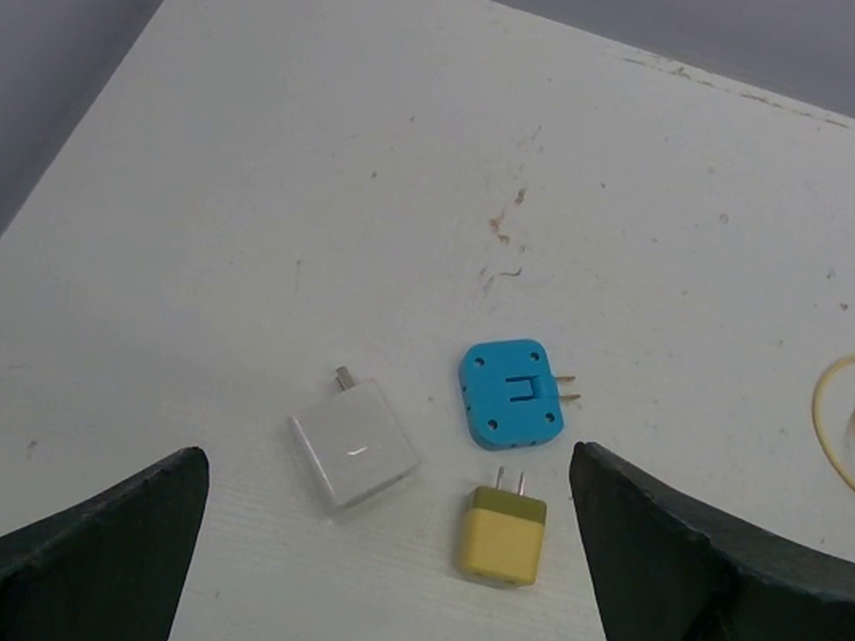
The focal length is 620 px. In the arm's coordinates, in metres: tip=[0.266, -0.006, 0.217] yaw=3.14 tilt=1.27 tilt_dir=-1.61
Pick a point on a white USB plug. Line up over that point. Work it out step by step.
White USB plug: pixel (353, 441)
Where the gripper would land: (355, 555)
Error right in the picture: about -0.004 m
Error up in the picture: about 0.056 m
Picture right, in the arm's axes = (cos(yaw), sin(yaw)) = (cos(3.14), sin(3.14)) = (-1.000, 0.002)
Picture up, in the arm's axes = (-sin(yaw), cos(yaw)) = (-0.002, -1.000)
Move = error right * picture right + error up * picture up = -0.004 * (-1.000, 0.002) + 0.056 * (-0.002, -1.000) = (0.004, -0.056) m
Target = tip + move = (0.266, -0.006) + (0.004, -0.056) = (0.270, -0.062) m
Length of the move = sqrt(0.004^2 + (-0.056)^2) = 0.056 m
Lined up before moving (within 0.02 m)? 0.056 >= 0.02, so no
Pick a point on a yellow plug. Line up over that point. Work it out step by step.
Yellow plug: pixel (504, 522)
Where the gripper would land: (355, 555)
Error right in the picture: about 0.077 m
Error up in the picture: about 0.015 m
Picture right, in the arm's axes = (cos(yaw), sin(yaw)) = (cos(3.14), sin(3.14)) = (-1.000, 0.002)
Picture up, in the arm's axes = (-sin(yaw), cos(yaw)) = (-0.002, -1.000)
Move = error right * picture right + error up * picture up = 0.077 * (-1.000, 0.002) + 0.015 * (-0.002, -1.000) = (-0.077, -0.015) m
Target = tip + move = (0.266, -0.006) + (-0.077, -0.015) = (0.189, -0.021) m
Length of the move = sqrt((-0.077)^2 + (-0.015)^2) = 0.078 m
Lined up before moving (within 0.02 m)? 0.078 >= 0.02, so no
